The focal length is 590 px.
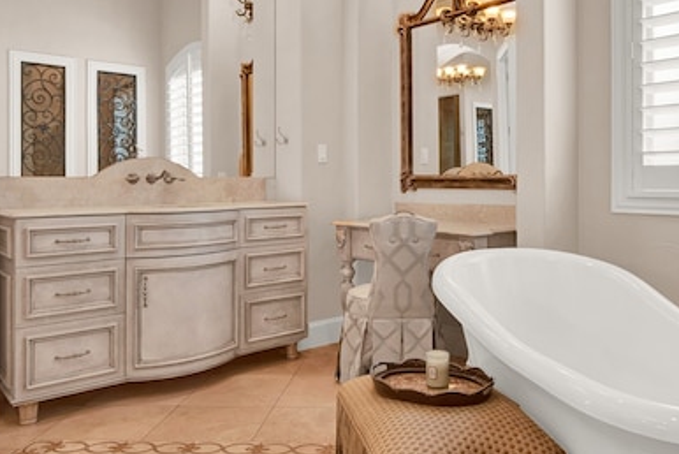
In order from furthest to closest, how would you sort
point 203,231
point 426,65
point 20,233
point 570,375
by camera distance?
1. point 426,65
2. point 203,231
3. point 20,233
4. point 570,375

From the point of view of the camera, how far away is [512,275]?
2.38 meters

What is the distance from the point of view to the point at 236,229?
3.36 meters

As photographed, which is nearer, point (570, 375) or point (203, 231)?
point (570, 375)

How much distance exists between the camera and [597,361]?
2174 millimetres

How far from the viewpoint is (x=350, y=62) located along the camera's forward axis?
157 inches

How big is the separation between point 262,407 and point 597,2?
256 cm

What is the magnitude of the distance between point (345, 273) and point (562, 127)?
1.49m

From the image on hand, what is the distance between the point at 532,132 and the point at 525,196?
0.31 metres

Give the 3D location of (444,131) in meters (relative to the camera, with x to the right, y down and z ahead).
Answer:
(0.67, -0.61, 3.70)

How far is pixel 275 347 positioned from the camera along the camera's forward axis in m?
3.71

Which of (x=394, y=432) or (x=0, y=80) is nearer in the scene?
(x=394, y=432)

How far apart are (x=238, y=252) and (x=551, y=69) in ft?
6.28

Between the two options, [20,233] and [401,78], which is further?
[401,78]

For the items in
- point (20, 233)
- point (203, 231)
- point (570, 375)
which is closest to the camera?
point (570, 375)

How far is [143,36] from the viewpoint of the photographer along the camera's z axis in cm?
355

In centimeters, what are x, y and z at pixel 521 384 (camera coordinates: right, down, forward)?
(52, 44, 165)

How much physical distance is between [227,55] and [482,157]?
1.78m

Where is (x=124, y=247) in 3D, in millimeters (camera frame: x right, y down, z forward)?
(-1029, 94, 3012)

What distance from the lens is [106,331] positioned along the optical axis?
117 inches

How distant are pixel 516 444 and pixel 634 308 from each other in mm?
926

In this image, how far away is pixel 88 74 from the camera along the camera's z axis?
11.1 ft

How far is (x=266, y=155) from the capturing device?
13.4 ft
